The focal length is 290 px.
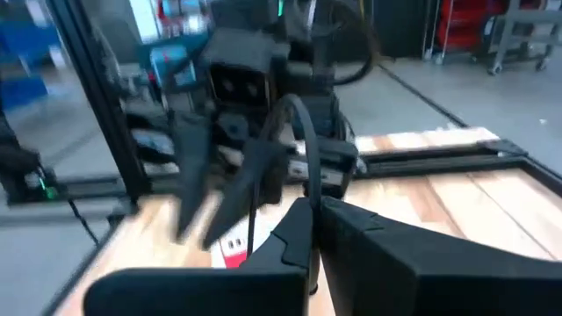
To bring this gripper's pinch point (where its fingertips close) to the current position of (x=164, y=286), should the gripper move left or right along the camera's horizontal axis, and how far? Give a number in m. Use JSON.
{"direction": "left", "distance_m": 0.025}

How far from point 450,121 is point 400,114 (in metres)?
0.42

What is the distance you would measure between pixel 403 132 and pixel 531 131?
894 mm

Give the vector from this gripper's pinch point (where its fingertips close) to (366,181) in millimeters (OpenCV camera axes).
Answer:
(152, 23, 428)

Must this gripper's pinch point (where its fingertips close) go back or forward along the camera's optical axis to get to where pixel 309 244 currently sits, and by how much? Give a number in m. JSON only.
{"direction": "back", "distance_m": 0.042}

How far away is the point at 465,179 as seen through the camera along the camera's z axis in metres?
0.51

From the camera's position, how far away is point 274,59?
20.0 cm

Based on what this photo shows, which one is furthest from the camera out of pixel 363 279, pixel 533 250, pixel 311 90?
pixel 533 250

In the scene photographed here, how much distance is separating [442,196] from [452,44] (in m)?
4.25

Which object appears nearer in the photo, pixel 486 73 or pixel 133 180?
pixel 133 180

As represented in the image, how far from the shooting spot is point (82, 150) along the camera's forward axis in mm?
2517

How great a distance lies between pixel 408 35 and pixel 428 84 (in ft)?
3.82

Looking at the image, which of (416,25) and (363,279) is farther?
(416,25)

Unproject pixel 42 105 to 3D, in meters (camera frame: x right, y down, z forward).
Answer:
(-2.985, -0.671, 3.537)

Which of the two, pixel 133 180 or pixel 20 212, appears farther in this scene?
pixel 20 212

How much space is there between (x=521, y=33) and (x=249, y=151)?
4507 millimetres

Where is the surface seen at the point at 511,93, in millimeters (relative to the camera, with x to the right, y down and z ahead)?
(2304, -656, 2812)

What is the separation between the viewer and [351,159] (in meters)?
0.21

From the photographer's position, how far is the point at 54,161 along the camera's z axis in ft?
7.63

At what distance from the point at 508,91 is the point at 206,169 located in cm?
365.2

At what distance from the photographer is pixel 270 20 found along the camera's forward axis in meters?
0.20

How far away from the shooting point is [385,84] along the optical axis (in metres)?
3.50

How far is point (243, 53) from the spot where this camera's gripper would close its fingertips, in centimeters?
13.2

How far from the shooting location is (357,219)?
0.08 metres

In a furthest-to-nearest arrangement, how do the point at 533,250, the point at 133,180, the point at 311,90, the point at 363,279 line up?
the point at 133,180, the point at 533,250, the point at 311,90, the point at 363,279

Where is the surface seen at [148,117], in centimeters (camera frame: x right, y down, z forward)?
(-11.5, -3.7, 24.8)

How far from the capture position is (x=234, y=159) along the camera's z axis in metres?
0.19
